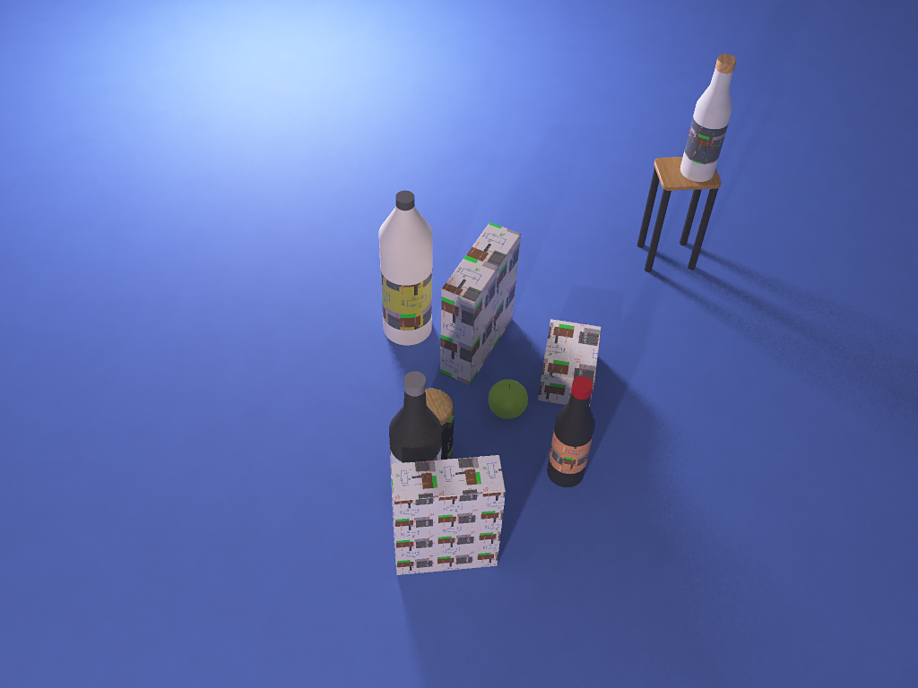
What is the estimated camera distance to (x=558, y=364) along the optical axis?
1.671m

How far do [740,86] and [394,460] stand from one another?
4.474 ft

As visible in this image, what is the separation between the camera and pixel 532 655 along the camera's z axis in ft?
4.666

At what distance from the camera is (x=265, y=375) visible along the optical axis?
173.2 cm

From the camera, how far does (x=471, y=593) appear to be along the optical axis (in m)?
1.481

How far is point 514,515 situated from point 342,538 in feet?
0.882

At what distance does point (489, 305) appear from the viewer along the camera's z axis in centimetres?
165.5

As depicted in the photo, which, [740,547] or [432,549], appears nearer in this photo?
[432,549]

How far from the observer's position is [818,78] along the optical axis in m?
2.343

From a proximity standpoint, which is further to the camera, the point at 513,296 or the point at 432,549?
the point at 513,296

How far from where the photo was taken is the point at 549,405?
170.8 cm

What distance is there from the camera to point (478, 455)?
5.374 ft

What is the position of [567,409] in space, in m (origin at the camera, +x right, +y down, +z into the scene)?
(0.161, 0.098, 1.485)

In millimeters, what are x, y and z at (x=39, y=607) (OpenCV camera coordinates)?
(-605, 381, 1448)

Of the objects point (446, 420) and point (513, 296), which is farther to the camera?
point (513, 296)

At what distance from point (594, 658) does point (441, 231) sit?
2.945 ft

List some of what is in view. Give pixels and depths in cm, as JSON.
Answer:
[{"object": "box", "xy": [567, 359], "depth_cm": 167.8}]

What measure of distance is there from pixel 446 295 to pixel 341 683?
1.971 feet
